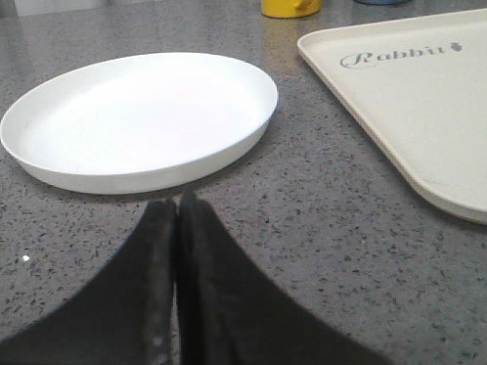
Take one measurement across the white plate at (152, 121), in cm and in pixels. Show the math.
Real size ≈ 16.9 cm
Opposite edges: (2, 143), (276, 104)
Size in the image = √((276 − 2)² + (143 − 104)²) = 277 px
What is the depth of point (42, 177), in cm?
27.2
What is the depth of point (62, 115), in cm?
36.0
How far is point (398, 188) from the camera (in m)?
0.239
